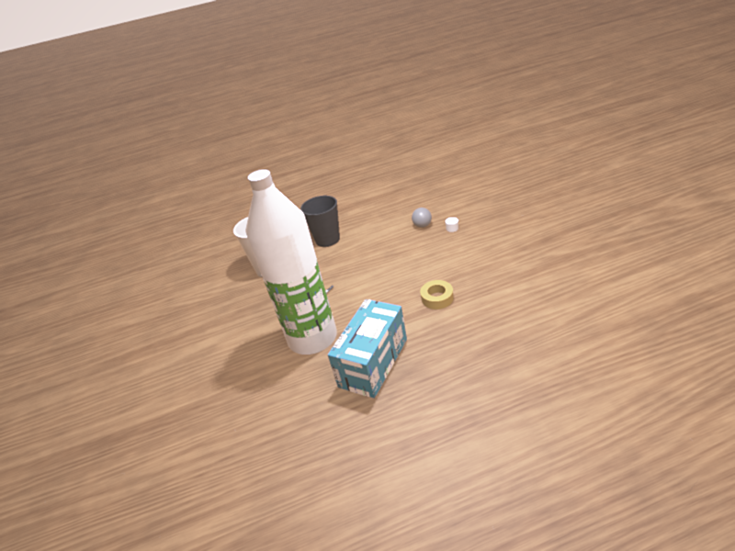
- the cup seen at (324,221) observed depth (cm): 103.4
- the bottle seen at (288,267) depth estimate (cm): 72.9
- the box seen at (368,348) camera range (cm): 72.2
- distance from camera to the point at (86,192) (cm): 154.0
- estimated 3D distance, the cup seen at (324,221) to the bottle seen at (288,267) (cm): 32.2
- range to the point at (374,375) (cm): 72.9
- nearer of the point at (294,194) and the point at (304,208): point at (304,208)
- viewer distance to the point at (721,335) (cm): 72.9
